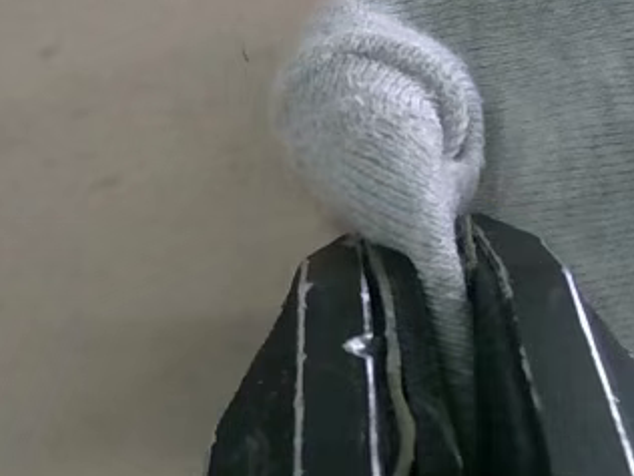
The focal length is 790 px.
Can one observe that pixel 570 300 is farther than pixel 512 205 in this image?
No

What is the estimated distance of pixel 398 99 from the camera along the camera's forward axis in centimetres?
9.1

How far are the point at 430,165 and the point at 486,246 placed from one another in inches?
0.43

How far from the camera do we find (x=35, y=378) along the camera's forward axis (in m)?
0.10

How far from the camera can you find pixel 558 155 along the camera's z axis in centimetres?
9.8

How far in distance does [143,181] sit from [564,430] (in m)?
0.07

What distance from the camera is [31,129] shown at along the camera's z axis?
0.11 metres

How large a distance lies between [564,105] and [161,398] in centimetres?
6.1

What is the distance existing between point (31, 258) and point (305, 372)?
0.05m

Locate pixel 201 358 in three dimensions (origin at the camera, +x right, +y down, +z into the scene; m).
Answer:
(-0.013, 0.014, 0.094)

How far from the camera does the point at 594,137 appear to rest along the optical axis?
9.8 cm

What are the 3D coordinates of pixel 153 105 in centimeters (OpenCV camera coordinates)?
(-2.3, -1.9, 11.2)

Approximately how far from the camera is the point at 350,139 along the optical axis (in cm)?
8.9

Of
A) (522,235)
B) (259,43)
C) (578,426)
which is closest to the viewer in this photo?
(578,426)

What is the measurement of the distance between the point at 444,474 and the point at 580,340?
17 millimetres

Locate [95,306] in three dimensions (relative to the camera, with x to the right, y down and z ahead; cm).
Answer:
(-2.7, 0.8, 10.0)

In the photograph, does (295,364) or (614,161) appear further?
(614,161)

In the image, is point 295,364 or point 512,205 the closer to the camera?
point 295,364

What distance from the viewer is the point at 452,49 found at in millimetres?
104

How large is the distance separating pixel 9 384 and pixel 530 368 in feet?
0.20

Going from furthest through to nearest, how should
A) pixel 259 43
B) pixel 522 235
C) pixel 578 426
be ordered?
pixel 259 43 > pixel 522 235 > pixel 578 426

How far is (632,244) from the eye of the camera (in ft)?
0.31

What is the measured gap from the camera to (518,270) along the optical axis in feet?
0.26
